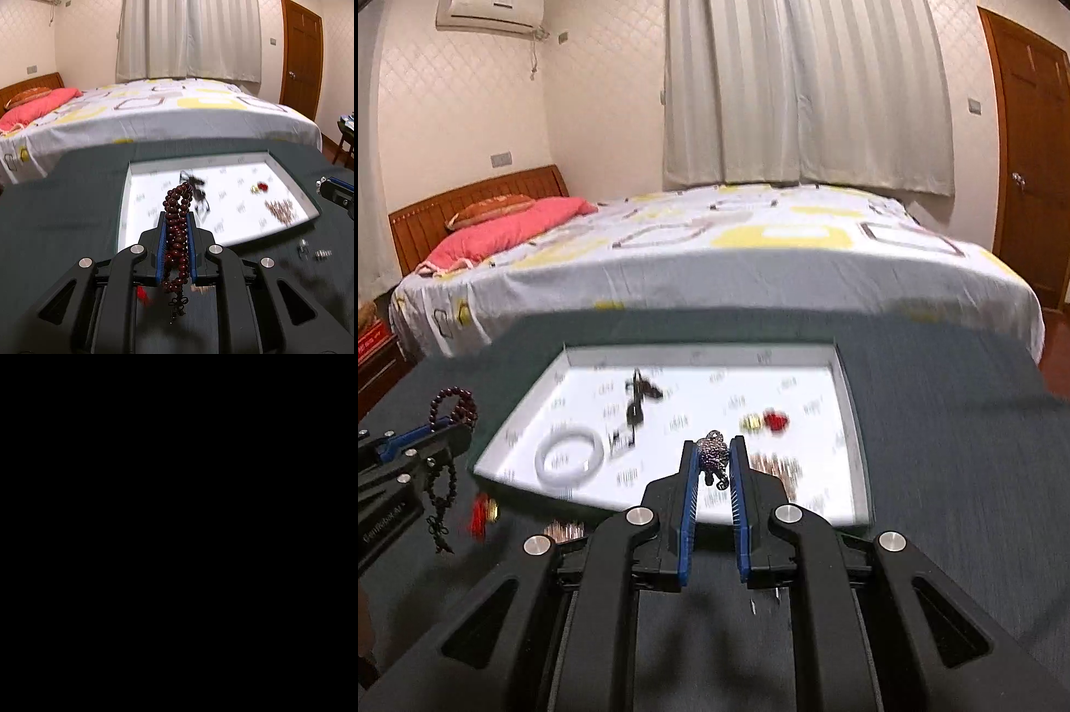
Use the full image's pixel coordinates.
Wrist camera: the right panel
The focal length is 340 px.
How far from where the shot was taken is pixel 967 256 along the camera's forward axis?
1.609 ft

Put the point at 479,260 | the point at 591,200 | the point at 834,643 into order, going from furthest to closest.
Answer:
the point at 591,200 > the point at 479,260 > the point at 834,643

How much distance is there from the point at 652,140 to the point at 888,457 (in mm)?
2114

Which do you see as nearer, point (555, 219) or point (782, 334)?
point (782, 334)

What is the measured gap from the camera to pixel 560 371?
38.5 cm

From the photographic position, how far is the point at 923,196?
4.788 feet

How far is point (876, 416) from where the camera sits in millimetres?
286

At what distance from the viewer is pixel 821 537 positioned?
2.65 inches

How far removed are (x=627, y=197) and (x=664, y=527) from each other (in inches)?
88.26

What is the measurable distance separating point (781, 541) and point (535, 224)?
5.180 ft

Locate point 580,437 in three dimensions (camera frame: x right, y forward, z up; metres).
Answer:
(-0.129, 0.301, -0.078)

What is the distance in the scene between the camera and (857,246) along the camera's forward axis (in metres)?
0.50

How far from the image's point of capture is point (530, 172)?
5.615ft

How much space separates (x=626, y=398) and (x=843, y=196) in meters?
1.35

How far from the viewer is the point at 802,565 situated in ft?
0.20

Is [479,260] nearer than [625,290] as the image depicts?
No

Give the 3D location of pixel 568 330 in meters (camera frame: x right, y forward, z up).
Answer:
(-0.253, 0.549, 0.046)

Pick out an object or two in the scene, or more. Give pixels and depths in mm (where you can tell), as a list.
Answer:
- white tray (805,392): 321 mm
- small sparkly silver jewel (714,457): 125 mm
- white bangle (570,457)
- copper-coloured chain (565,529)
